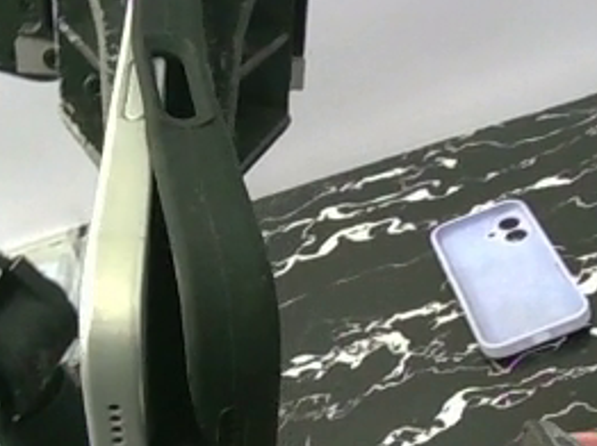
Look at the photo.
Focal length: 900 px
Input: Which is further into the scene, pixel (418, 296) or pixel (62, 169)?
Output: pixel (62, 169)
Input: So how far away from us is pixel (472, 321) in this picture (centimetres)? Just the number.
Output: 58.0
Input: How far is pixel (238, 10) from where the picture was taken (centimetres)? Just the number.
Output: 20.4
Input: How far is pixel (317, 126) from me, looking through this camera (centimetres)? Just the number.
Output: 83.0
